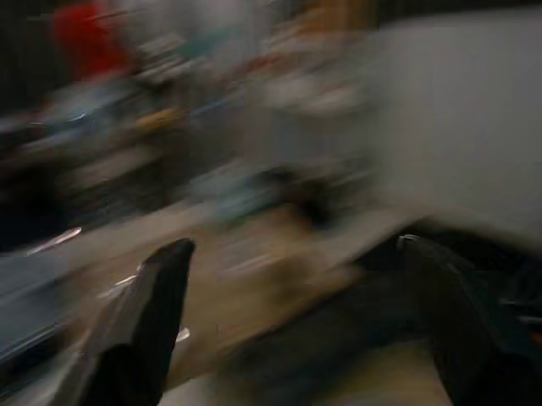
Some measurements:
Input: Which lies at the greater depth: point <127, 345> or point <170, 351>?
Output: point <170, 351>
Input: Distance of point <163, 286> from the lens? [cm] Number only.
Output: 7.8
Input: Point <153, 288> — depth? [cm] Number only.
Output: 7.5
